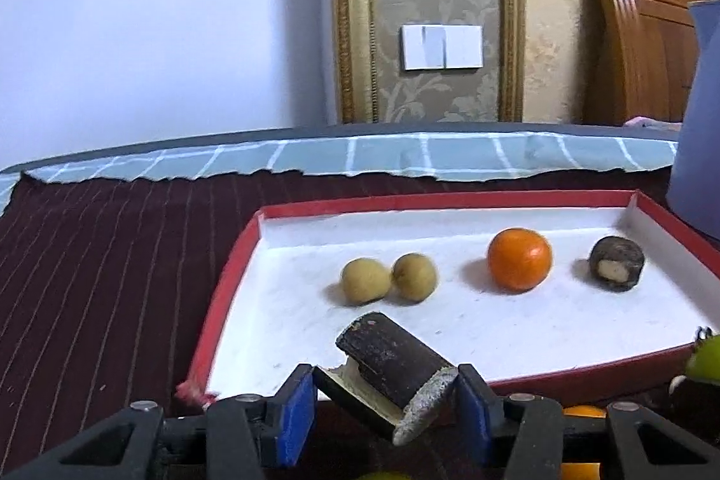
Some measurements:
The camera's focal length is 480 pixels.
Would a ruler show the tan kiwi at pixel x=415, y=278 as wider than 2 in? Yes or no?
No
Would a ruler show the orange at pixel x=518, y=252 as wider than 1 in? Yes or no?
Yes
Camera distance of the dark chunk at pixel x=617, y=258? I need it in inches.
11.4 in
